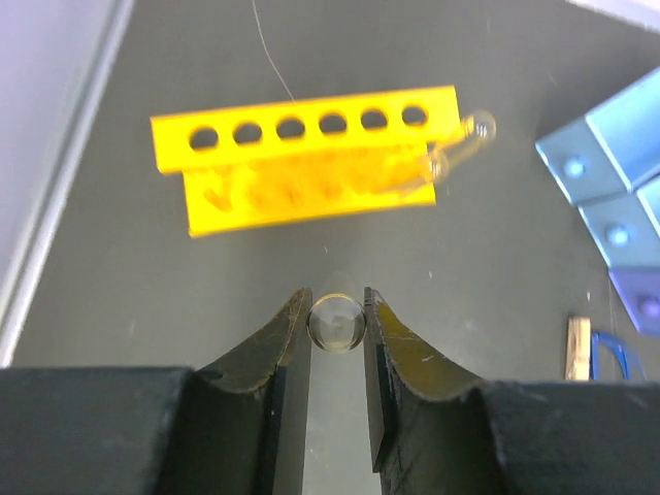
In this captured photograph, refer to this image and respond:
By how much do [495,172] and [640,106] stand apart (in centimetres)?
17.2

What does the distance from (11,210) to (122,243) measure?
104 millimetres

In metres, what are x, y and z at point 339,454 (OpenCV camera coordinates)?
(0.004, 0.194, 0.376)

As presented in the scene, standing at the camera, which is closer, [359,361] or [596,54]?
[359,361]

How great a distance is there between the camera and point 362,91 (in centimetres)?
39.8

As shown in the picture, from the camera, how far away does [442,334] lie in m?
0.392

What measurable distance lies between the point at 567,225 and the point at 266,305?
315 millimetres

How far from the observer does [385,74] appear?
1.316ft

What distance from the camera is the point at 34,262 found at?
36.4 centimetres

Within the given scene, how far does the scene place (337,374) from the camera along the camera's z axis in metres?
0.380

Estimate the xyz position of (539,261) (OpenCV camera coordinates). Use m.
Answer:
(0.207, 0.013, 0.406)

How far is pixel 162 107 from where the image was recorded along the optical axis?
37.8 cm

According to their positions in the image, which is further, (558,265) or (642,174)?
(558,265)

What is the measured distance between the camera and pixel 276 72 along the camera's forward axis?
390 mm

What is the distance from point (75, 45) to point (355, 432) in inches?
17.98

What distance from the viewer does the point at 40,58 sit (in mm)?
353

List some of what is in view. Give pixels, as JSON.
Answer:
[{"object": "thin clear glass tube", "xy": [336, 322]}]

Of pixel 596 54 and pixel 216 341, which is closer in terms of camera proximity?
pixel 216 341
